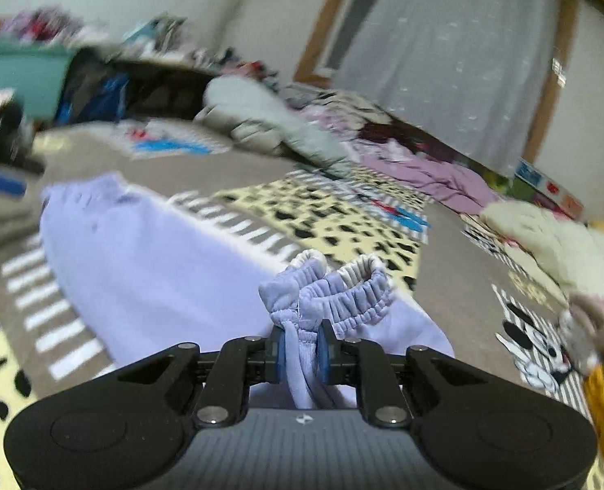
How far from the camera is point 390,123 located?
1.52 m

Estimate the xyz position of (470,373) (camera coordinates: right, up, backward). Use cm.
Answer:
(4.5, -3.4, -6.7)

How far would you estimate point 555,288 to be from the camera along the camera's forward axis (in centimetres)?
65.4

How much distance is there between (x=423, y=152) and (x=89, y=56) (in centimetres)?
177.3

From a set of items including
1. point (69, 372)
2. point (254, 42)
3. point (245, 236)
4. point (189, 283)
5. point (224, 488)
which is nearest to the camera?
point (224, 488)

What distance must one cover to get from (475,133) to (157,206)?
5.345 ft

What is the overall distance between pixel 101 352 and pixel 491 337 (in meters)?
0.43

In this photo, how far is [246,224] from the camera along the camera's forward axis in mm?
375

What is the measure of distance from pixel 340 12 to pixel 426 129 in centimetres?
98.6

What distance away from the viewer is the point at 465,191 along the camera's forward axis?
118.8cm

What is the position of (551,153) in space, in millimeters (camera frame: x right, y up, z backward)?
(1422, 540, -1241)

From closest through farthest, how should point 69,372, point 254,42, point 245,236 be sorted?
point 69,372 < point 245,236 < point 254,42

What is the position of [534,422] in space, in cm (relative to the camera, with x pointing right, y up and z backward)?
(4.9, -3.7, -4.2)

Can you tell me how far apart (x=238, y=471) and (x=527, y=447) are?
0.176 feet

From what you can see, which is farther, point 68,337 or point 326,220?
point 326,220

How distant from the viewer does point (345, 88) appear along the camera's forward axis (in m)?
1.59

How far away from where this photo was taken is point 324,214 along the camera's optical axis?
504 mm

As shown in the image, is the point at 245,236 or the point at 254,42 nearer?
the point at 245,236

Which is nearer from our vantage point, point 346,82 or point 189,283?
point 189,283

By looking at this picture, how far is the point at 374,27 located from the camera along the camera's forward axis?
1.40m

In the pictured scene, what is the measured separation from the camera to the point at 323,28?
159.8 centimetres

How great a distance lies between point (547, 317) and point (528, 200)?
1.23 meters

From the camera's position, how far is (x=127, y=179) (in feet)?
1.23
